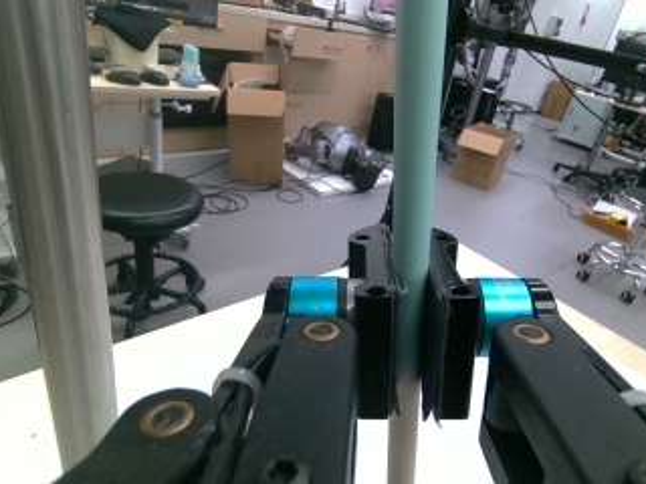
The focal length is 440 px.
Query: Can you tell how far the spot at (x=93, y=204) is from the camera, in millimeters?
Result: About 117 millimeters.
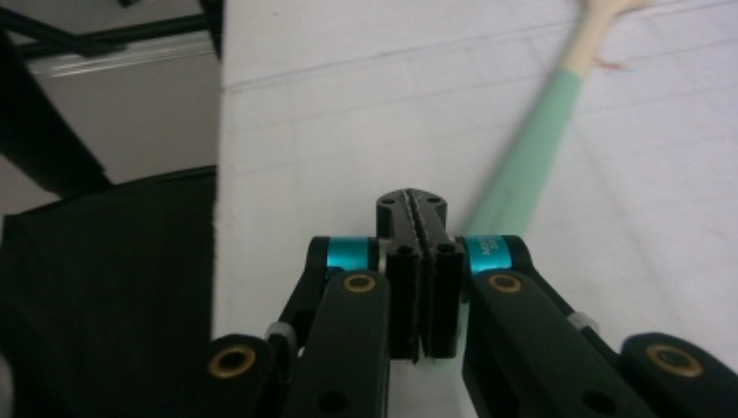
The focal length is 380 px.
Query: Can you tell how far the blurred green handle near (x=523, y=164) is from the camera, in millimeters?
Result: About 124 millimeters.
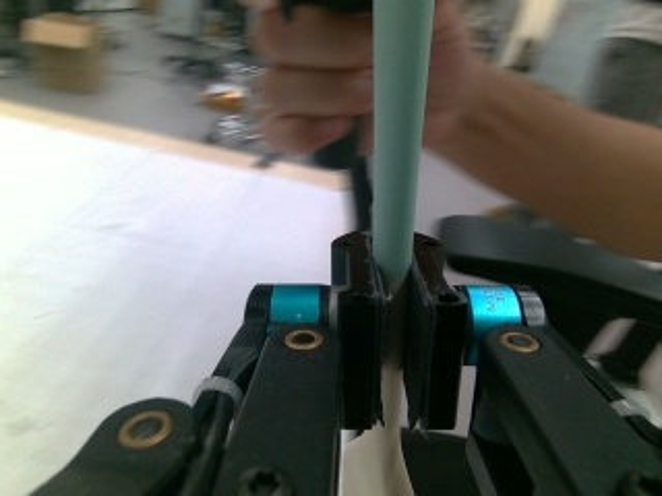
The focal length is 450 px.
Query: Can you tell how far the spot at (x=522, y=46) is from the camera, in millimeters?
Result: About 3682 millimeters.
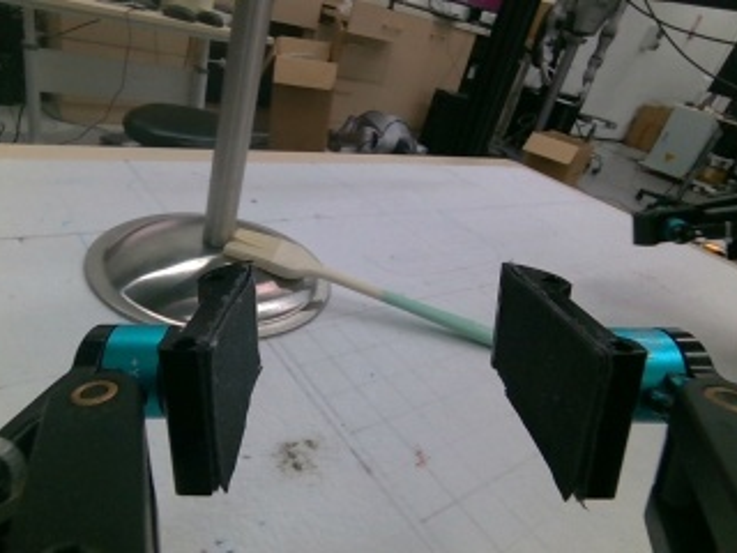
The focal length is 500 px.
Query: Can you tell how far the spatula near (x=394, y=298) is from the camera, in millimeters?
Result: About 318 millimeters.
